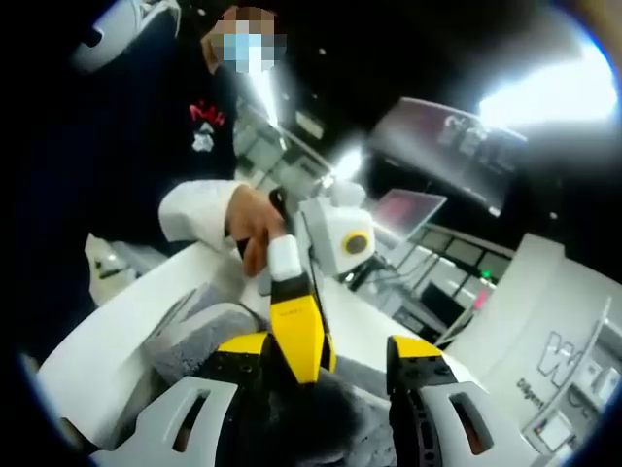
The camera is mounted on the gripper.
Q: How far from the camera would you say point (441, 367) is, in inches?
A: 2.6 inches
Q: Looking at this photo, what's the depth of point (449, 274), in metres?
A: 3.403 metres
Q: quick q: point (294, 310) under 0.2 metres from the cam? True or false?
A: True
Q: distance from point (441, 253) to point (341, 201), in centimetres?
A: 437.7 centimetres
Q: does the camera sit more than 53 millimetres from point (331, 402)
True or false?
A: True
